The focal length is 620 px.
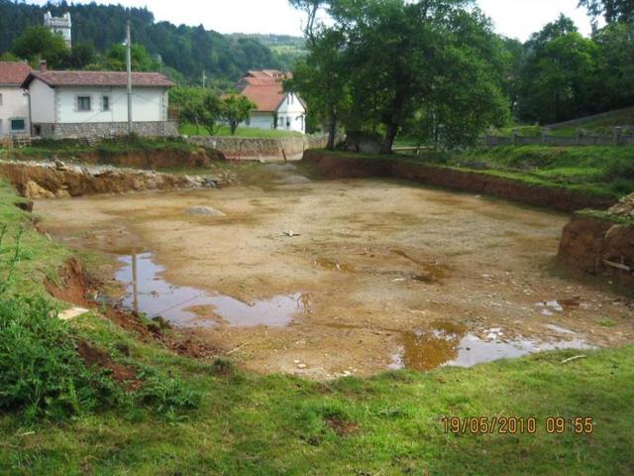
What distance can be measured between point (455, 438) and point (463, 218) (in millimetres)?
19284

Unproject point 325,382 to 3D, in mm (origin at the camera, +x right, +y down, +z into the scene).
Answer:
(104, 1774, 7652)

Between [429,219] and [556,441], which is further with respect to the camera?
[429,219]

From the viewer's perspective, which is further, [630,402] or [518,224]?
[518,224]

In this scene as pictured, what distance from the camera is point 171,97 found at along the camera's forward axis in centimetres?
5572

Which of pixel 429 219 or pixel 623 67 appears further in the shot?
pixel 623 67

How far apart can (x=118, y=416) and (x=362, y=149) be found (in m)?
40.3

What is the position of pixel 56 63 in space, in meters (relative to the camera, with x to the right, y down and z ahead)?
(-26.41, -17.66, 63.16)

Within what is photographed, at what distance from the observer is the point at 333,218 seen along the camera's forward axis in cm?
2483

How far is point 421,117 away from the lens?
39.4 m

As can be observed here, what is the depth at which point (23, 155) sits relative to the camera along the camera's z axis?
107 feet

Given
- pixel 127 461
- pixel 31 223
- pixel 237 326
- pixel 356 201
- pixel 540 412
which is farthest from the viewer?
pixel 356 201

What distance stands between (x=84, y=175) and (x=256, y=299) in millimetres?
20565

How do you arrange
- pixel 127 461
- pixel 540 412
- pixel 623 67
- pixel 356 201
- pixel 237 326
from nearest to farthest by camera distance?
pixel 127 461 < pixel 540 412 < pixel 237 326 < pixel 356 201 < pixel 623 67

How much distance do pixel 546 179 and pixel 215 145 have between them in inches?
1012

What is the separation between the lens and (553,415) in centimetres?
669

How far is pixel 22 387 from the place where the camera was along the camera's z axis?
19.1 ft

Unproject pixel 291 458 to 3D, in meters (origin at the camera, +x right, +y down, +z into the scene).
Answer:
(-0.23, 1.98, 5.58)

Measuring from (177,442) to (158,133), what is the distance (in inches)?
1543

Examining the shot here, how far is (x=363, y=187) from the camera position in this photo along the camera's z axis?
114 feet

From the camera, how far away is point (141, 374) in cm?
666

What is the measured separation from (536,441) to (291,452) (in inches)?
94.7

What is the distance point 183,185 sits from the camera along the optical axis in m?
34.7
